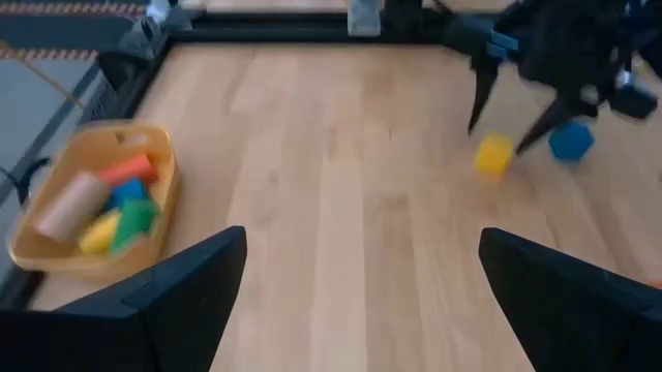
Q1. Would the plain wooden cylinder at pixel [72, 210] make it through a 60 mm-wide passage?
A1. Yes

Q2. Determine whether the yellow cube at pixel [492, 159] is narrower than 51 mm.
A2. Yes

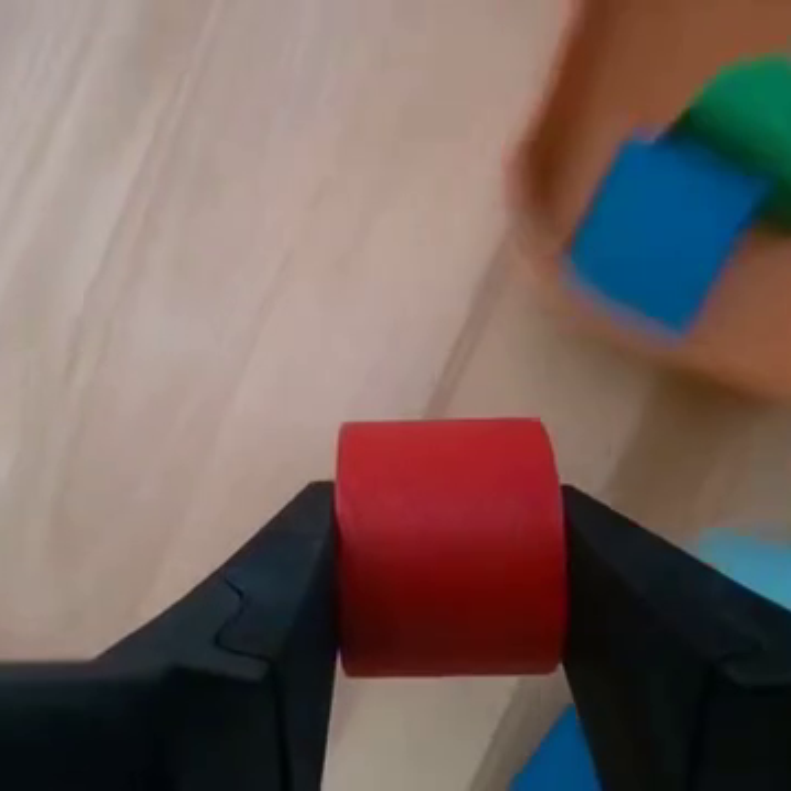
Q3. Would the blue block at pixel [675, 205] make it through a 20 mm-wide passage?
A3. No

